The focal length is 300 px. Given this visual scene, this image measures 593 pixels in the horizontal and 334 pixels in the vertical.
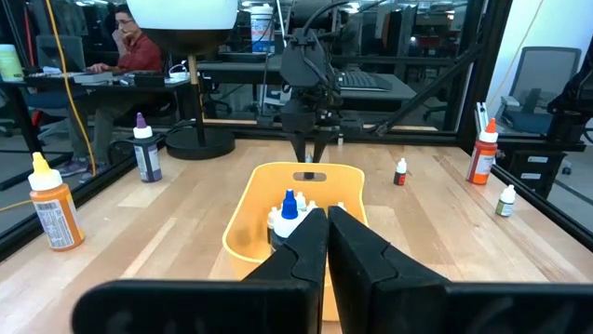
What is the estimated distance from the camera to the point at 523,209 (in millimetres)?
475

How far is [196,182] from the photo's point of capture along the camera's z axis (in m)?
0.538

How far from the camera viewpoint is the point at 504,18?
0.626 metres

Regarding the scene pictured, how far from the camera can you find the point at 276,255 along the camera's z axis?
69 mm

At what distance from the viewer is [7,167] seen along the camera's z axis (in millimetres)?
2410

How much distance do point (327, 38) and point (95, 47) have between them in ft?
10.498

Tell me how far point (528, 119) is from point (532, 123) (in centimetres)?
4.6

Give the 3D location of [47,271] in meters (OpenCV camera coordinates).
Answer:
(-0.274, 0.115, 0.329)

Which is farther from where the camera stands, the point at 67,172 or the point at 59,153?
the point at 59,153

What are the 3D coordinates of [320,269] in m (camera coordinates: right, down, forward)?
(0.005, 0.021, 0.062)

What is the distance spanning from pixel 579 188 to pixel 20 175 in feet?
14.045

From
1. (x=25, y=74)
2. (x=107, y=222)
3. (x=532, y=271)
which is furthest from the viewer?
(x=25, y=74)

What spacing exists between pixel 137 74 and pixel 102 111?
48.3 cm

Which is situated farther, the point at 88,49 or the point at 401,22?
the point at 401,22

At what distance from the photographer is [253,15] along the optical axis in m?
1.316

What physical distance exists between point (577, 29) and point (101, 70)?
3.691 meters

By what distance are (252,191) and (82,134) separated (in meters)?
2.463

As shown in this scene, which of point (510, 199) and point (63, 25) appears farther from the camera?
point (63, 25)

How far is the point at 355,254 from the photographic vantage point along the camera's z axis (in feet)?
0.229

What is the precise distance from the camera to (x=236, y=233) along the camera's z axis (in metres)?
0.301

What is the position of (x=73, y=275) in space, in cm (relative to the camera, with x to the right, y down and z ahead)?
(-24.2, 11.8, 32.4)

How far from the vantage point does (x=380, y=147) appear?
0.740 m

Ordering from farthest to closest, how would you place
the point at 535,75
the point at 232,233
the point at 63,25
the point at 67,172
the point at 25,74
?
the point at 63,25
the point at 535,75
the point at 67,172
the point at 25,74
the point at 232,233
